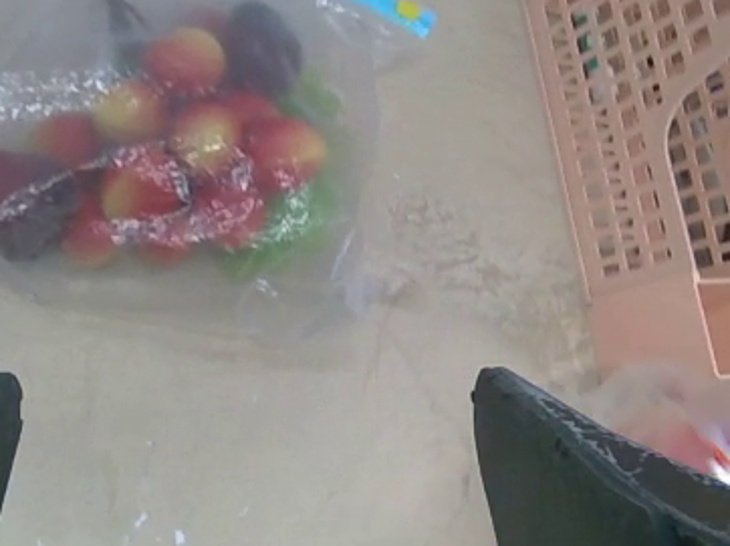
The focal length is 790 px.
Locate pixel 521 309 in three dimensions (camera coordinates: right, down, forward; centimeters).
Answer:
(10.6, 2.5, 55.5)

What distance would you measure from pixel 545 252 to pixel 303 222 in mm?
250

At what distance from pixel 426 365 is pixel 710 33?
0.910ft

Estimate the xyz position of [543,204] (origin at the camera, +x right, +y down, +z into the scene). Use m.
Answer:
(0.130, -0.051, 0.594)

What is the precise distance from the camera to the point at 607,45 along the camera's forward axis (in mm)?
581

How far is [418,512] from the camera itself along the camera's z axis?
1.531 ft

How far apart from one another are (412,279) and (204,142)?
0.650 feet

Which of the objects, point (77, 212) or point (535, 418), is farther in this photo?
point (77, 212)

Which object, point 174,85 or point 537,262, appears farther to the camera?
point 537,262

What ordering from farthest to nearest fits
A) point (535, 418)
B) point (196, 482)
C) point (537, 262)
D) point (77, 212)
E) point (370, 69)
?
point (537, 262) > point (370, 69) > point (196, 482) > point (77, 212) > point (535, 418)

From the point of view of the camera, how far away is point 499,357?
1.745ft

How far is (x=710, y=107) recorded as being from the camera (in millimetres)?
599

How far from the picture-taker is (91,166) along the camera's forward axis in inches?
13.31

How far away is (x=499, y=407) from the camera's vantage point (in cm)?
13.5

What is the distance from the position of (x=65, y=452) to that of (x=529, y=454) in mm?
298

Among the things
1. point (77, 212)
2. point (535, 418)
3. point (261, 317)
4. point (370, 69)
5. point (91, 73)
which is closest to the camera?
point (535, 418)

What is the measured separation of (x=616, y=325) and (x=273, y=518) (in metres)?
0.289

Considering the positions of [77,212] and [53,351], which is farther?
[53,351]

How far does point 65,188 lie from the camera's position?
331 mm

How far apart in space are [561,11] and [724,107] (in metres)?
0.139

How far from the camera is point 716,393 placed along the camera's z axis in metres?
0.526

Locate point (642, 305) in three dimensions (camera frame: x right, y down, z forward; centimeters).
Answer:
(18.7, 2.2, 55.2)

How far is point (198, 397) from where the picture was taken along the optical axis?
406mm
